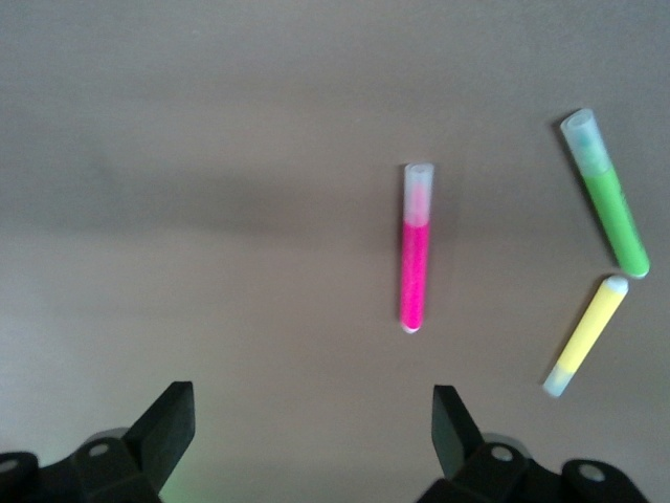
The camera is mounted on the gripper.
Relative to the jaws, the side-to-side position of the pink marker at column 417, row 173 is 2.1 inches to the right.
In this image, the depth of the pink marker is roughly 9.0 inches.
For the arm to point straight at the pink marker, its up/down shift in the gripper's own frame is 4.0 inches up.
